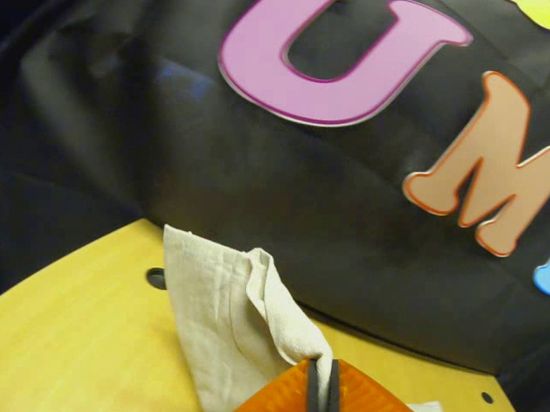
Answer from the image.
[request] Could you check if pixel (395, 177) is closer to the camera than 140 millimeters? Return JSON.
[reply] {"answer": false}
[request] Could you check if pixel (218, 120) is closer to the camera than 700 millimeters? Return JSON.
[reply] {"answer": true}
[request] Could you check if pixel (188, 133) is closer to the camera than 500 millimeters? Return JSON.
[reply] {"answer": true}
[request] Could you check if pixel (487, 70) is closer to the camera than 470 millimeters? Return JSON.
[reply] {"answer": true}
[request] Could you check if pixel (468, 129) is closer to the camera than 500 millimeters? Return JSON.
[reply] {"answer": true}
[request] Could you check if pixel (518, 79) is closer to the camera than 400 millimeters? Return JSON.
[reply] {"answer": true}
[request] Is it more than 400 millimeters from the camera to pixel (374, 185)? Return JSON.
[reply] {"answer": false}
